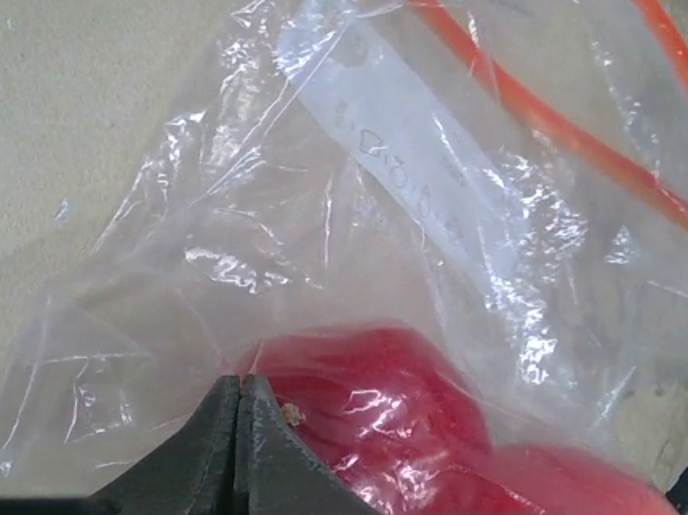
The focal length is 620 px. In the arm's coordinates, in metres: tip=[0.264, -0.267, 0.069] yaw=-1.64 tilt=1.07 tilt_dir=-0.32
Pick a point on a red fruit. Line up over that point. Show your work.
Red fruit: pixel (372, 397)
Spot straight below the gripper: (175, 391)
Gap right in the picture ≈ 0.033 m
Gap up in the picture ≈ -0.002 m
Picture right, in the arm's axes = (cos(yaw), sin(yaw)) = (cos(-1.64), sin(-1.64)) = (-0.069, -0.998)
Picture up, in the arm's axes = (-sin(yaw), cos(yaw)) = (0.998, -0.069)
Move = gap right · picture right + gap up · picture up = 0.033 · (-0.069, -0.998) + (-0.002) · (0.998, -0.069) = (-0.004, -0.033) m
Goal = tip + move = (0.264, -0.267) + (-0.004, -0.033) = (0.260, -0.300) m
Length of the move = √((-0.004)² + (-0.033)²) = 0.033 m
Lined up before the move (within 0.02 m)? 0.033 ≥ 0.02, so no
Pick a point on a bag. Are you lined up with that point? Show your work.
Bag: pixel (453, 135)
Spot straight below the gripper: (175, 391)
Gap right in the picture ≈ 0.115 m
Gap up in the picture ≈ 0.106 m
Picture right, in the arm's axes = (cos(yaw), sin(yaw)) = (cos(-1.64), sin(-1.64)) = (-0.069, -0.998)
Picture up, in the arm's axes = (-sin(yaw), cos(yaw)) = (0.998, -0.069)
Move = gap right · picture right + gap up · picture up = 0.115 · (-0.069, -0.998) + 0.106 · (0.998, -0.069) = (0.098, -0.122) m
Goal = tip + move = (0.264, -0.267) + (0.098, -0.122) = (0.362, -0.389) m
Length of the move = √(0.098² + (-0.122)²) = 0.156 m
Lined up (within 0.02 m)? 0.156 ≥ 0.02, so no
